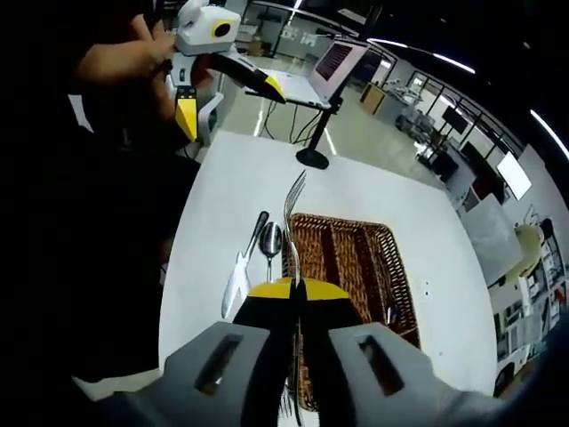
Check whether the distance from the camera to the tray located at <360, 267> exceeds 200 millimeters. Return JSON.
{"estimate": true}
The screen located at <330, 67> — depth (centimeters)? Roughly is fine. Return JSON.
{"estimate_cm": 56}
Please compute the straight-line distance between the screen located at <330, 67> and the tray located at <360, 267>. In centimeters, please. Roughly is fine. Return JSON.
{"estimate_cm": 65}
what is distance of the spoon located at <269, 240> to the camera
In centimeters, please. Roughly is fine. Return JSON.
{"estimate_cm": 33}
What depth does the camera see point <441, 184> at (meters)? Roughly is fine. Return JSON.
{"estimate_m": 3.35}
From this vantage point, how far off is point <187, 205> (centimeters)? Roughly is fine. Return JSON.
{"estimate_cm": 34}
